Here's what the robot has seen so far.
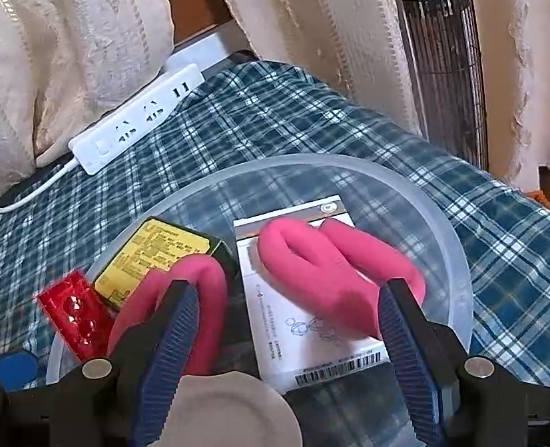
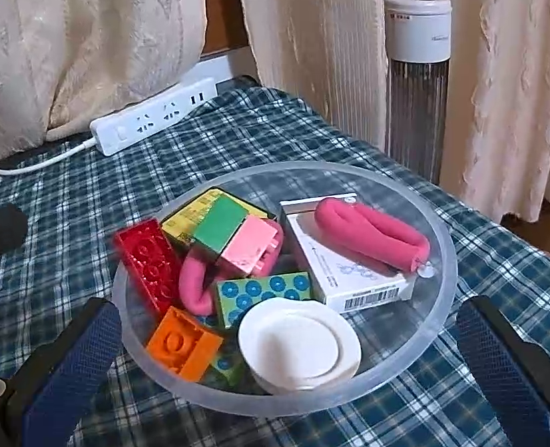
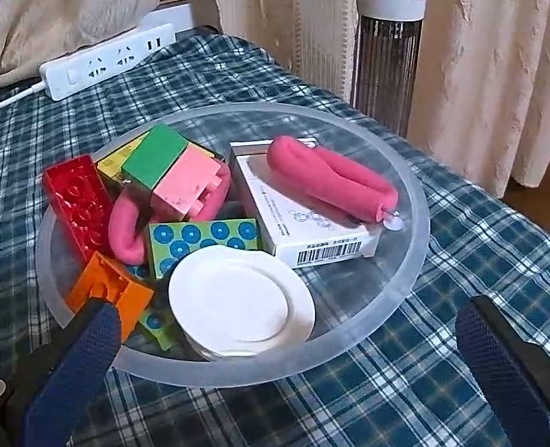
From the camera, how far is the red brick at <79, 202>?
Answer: 21.9 centimetres
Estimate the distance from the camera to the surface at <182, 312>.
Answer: 16.6 centimetres
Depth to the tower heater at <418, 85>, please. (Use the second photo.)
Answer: 63.3 centimetres
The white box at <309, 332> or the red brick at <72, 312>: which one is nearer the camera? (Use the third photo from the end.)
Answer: the white box
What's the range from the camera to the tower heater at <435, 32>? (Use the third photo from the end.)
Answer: 49.7 centimetres
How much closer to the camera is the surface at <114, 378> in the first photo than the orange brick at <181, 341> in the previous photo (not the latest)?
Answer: 14.3 centimetres
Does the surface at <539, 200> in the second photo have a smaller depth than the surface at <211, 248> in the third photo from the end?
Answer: no
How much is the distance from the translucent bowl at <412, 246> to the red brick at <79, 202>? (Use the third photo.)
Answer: 18.3 centimetres
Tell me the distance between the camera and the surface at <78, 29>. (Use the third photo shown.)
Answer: 39.2 centimetres
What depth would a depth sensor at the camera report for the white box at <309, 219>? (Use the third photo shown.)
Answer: 22.2 centimetres
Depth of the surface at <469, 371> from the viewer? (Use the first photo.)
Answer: 7.4 centimetres
